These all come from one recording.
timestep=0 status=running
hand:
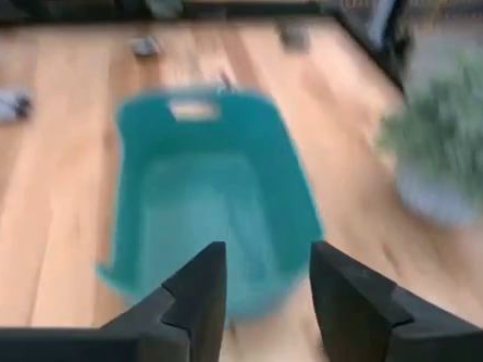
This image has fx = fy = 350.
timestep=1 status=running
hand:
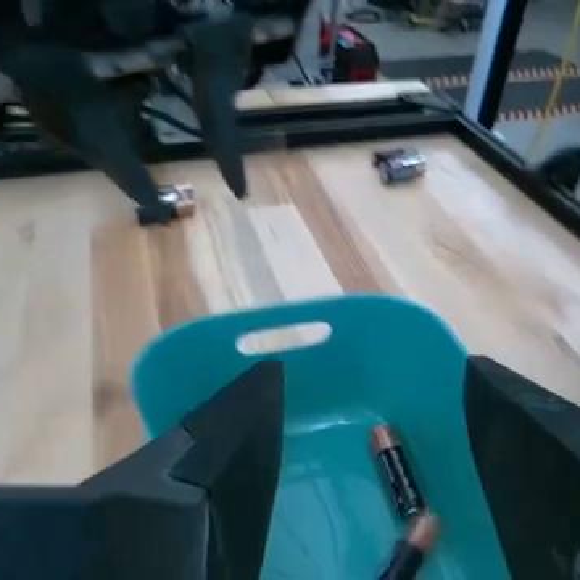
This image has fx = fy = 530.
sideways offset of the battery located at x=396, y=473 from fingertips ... Right 2.8 cm.
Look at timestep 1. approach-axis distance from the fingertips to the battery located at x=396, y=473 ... 11.6 cm.
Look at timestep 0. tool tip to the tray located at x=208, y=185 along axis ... 24.2 cm.
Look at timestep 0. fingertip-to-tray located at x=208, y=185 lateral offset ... Left 3.6 cm.
